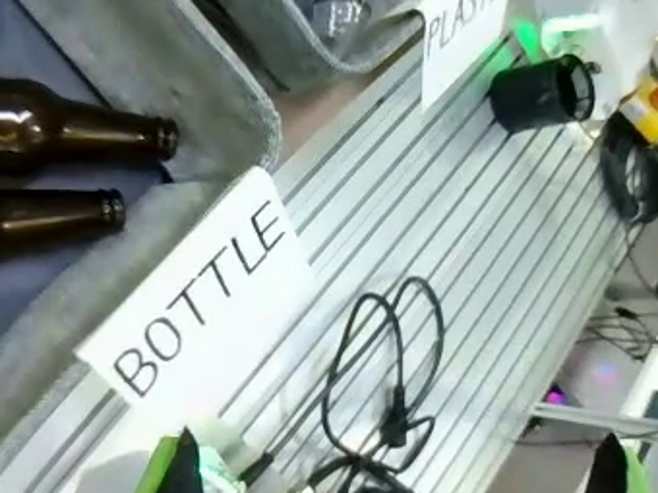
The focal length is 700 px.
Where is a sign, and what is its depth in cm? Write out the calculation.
Position in the image: (209, 285)
Opposite edges: (126, 401), (292, 226)
Apparent size = √((292 - 126)² + (401 - 226)²) = 241 px
Actual size ≈ 12.8 cm
Depth = focal length · actual size / apparent size = 700 · 12.8 / 241 = 37.2 cm
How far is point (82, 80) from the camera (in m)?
0.40
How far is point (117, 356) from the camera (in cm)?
31.3
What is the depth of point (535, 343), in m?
0.88
